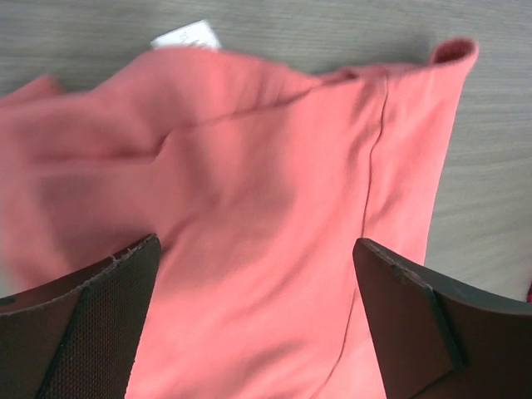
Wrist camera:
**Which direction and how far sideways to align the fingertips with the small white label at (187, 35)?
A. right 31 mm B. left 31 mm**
B

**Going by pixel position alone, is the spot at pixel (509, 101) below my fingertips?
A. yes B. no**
B

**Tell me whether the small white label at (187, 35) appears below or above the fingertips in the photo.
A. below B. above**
B

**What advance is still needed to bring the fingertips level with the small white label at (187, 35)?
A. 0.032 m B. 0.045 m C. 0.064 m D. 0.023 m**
C

